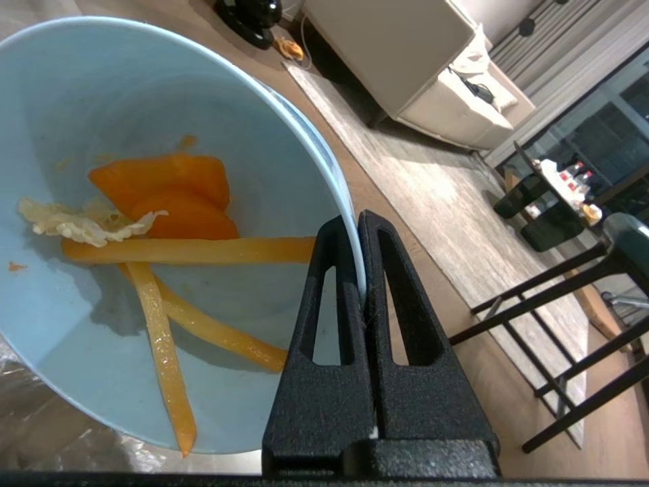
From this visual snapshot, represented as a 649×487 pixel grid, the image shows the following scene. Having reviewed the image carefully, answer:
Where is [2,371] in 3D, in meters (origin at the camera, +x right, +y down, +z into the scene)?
(-0.196, 0.078, 0.262)

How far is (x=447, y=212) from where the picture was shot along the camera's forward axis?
212.3 centimetres

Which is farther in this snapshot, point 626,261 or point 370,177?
point 370,177

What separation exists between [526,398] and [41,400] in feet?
5.057

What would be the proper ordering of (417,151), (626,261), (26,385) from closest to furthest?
(26,385), (626,261), (417,151)

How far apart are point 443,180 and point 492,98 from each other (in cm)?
117.8

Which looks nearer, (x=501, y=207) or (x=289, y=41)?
(x=289, y=41)

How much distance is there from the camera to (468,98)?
2.535m

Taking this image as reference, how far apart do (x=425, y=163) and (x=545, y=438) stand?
153.9 cm

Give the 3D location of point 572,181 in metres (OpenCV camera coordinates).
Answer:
(1.432, -0.357, 2.520)

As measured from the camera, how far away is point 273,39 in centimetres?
179.5

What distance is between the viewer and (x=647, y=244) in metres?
1.008

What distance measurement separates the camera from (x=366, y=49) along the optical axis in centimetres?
204.4

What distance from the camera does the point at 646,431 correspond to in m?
2.204

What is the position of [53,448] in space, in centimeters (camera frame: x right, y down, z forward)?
(-17.5, 13.2, 27.7)

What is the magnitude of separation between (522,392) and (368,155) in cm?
107.1

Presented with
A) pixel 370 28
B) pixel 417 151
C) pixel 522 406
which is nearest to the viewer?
pixel 522 406

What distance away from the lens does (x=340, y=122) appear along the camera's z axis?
6.125 ft

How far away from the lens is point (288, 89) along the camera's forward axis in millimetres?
1725

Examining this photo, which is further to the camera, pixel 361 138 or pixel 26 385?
pixel 361 138

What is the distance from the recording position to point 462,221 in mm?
2183

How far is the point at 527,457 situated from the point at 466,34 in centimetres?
157.4

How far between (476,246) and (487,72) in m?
1.764
